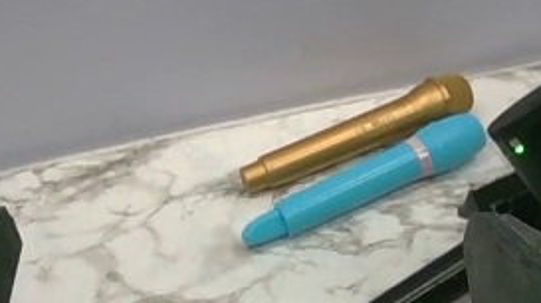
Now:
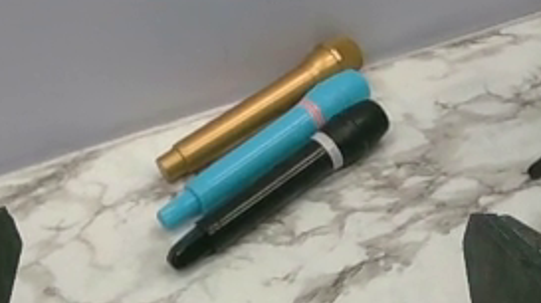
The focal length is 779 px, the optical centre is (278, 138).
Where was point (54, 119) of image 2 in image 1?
[130, 105]
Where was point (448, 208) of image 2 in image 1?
hidden
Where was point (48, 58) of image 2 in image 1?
[131, 44]
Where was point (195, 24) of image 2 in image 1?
[279, 23]
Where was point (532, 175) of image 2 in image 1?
out of view
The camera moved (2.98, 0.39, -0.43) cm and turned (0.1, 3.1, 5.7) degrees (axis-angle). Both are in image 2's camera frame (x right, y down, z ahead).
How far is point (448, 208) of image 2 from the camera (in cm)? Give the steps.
In image 1: hidden, so can't triangulate
Estimated depth ≈ 66.5 cm
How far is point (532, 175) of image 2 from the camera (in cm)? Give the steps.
In image 1: out of view, so can't triangulate
Estimated depth ≈ 67.9 cm
